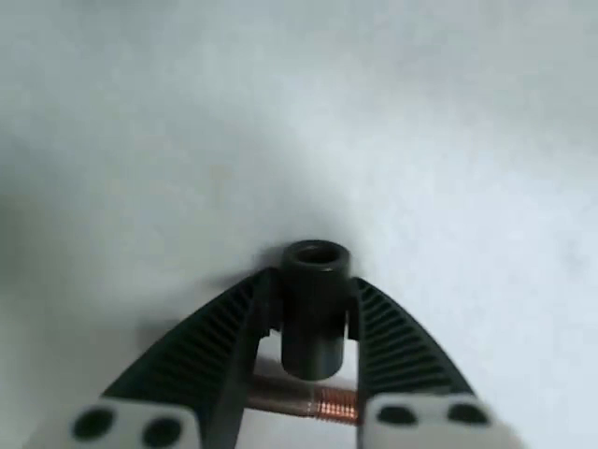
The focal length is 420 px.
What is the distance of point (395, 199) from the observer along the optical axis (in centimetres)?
13.0

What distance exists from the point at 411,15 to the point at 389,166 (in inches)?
1.59

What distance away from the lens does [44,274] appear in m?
0.14

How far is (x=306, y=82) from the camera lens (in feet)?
0.38

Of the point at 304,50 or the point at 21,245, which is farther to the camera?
the point at 21,245

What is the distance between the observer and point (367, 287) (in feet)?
0.39

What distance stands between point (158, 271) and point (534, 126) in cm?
12.3

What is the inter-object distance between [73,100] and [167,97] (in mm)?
26

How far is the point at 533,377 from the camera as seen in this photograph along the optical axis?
6.12 inches

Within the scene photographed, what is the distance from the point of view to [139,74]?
0.381ft

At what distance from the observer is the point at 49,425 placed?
0.239ft

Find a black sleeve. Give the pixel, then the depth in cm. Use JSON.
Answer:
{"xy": [315, 310], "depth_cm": 11.8}

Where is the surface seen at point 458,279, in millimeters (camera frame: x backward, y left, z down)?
(-140, -50, 18)

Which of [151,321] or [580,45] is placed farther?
[151,321]

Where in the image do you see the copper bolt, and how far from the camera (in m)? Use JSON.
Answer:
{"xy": [309, 400], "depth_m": 0.138}

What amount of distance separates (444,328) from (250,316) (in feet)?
0.25

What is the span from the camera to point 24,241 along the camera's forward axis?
0.439 ft

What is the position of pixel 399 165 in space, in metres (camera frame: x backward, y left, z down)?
(-0.126, -0.028, -0.018)
